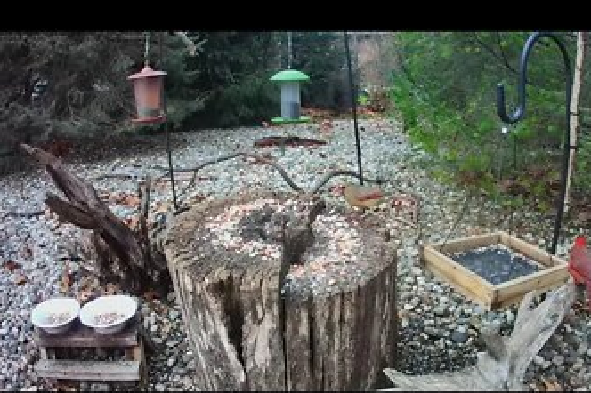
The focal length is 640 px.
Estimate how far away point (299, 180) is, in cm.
212.6
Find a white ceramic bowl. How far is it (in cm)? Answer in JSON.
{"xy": [109, 313], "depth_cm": 152.9}
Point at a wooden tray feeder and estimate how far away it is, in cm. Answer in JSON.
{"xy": [483, 285], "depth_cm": 155.1}
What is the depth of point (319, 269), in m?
1.337
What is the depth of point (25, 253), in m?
1.758
